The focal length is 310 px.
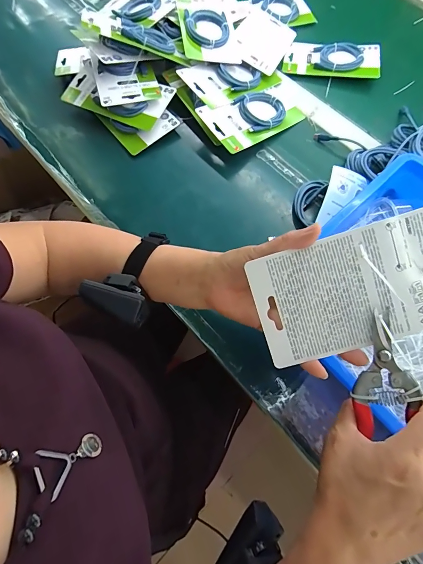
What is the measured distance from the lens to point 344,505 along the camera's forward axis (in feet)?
0.76

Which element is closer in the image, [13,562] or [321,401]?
[13,562]

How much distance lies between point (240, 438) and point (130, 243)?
88.0cm

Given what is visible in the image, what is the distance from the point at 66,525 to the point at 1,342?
12.3 centimetres

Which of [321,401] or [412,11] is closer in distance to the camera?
[321,401]

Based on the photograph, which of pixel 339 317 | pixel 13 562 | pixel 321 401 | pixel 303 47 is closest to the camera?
pixel 13 562

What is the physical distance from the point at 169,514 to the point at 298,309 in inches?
14.19

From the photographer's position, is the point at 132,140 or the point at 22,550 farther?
the point at 132,140

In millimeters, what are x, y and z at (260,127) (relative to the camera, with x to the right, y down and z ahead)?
(81, -259, 507)

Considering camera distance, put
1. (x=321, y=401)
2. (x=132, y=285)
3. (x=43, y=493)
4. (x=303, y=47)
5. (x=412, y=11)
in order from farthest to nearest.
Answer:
(x=412, y=11)
(x=303, y=47)
(x=321, y=401)
(x=132, y=285)
(x=43, y=493)

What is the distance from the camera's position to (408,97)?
1.873 feet

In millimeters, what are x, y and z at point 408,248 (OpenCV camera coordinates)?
(161, -28, 253)

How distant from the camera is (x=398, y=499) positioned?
0.22 meters

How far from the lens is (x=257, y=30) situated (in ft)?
1.93

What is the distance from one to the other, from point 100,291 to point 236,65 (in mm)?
485

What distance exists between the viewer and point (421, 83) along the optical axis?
58.2 cm

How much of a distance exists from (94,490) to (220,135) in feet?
1.56

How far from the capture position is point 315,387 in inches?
15.47

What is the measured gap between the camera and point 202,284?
0.31 metres

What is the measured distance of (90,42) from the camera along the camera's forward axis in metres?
0.50

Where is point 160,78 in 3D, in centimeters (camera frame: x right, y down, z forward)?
(-9.2, -36.6, 54.3)

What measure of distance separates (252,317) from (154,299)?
11.0 cm

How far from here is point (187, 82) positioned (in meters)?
0.51
